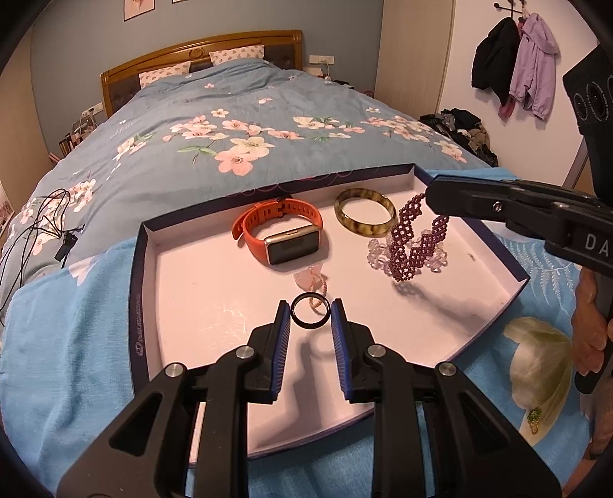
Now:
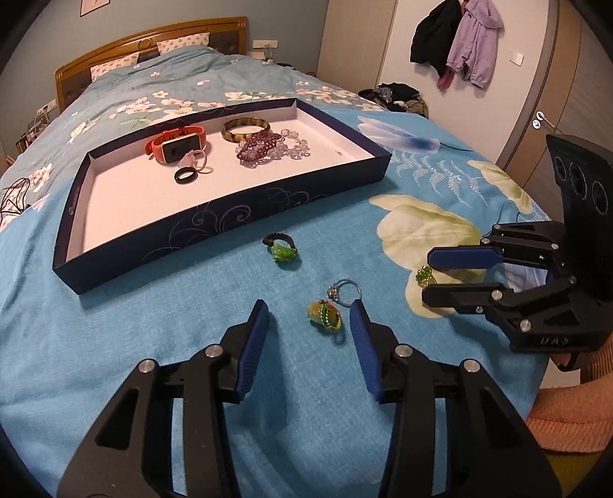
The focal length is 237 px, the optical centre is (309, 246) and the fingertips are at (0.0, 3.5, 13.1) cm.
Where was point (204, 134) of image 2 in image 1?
[321, 224]
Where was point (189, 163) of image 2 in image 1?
[312, 283]
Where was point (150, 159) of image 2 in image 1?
[240, 246]
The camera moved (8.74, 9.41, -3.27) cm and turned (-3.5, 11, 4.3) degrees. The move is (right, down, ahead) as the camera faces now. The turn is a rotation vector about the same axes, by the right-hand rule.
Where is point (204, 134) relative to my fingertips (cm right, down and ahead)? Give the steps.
Match in image 1: (321, 224)
Lens distortion: too large to triangulate
Estimated depth ≈ 22.0 cm
Right of the camera ≈ -11.6 cm
Down from the camera ≈ -12.4 cm
From the fingertips = (right, down, depth) - fingertips = (-11.6, -12.4, 22.0) - (0.0, 3.5, 13.1) = (-11.6, -15.9, 8.9) cm
Between the fingers? no
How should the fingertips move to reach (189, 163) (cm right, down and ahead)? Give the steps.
Match in image 1: (312, 283)
Lens distortion: too large to triangulate
Estimated depth ≈ 20.0 cm
Right of the camera ≈ -11.8 cm
Down from the camera ≈ -8.2 cm
From the fingertips = (right, down, depth) - fingertips = (-11.8, -8.2, 20.0) - (0.0, 3.5, 13.1) = (-11.8, -11.7, 6.9) cm
Between the fingers? no
